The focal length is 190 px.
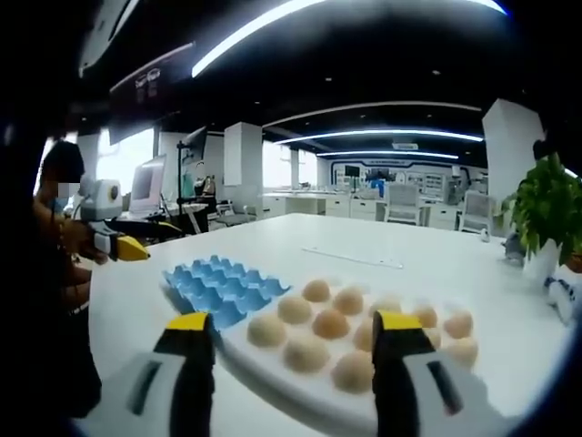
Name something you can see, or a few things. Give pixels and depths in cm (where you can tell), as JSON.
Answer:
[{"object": "thin white strip", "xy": [355, 258], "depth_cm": 49.8}, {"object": "blue egg tray", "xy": [223, 287], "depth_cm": 29.5}, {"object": "white tray", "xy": [264, 369], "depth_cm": 14.4}, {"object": "potted plant", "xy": [546, 205]}]

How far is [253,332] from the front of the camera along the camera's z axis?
18.2 cm

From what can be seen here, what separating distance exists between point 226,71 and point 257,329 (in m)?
3.296

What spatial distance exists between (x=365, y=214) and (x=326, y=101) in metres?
2.490

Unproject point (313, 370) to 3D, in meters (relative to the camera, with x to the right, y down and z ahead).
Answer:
(0.018, 0.134, 0.138)

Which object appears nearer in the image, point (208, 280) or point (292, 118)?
point (208, 280)

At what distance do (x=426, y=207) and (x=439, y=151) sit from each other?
454.5 centimetres

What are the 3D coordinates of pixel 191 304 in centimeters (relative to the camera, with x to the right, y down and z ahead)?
(-14.6, 11.3, 23.0)

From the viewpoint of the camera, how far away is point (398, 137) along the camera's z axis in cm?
505.8

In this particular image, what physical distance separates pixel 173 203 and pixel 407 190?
3139 millimetres

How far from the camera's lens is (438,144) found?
4.545 meters

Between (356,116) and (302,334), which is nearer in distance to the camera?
(302,334)

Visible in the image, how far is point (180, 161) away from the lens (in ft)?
5.441

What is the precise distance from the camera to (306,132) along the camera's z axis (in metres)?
5.329

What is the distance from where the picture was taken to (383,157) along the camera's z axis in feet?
19.894

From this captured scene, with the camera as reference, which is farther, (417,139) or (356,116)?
(417,139)

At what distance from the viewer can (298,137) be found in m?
5.464

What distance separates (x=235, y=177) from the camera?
14.256ft
